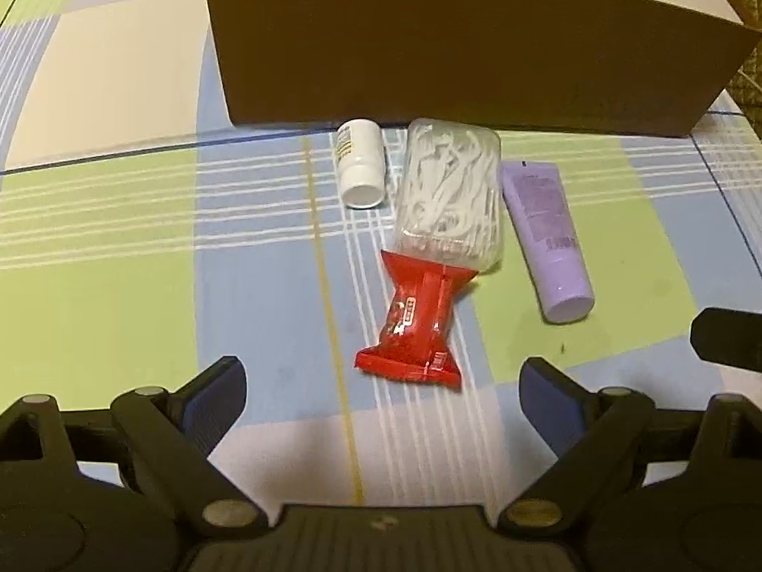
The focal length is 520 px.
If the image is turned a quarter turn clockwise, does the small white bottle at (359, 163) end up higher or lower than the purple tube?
higher
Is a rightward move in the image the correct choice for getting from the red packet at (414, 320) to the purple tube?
yes
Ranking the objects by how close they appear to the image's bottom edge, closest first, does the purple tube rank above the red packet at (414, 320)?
no
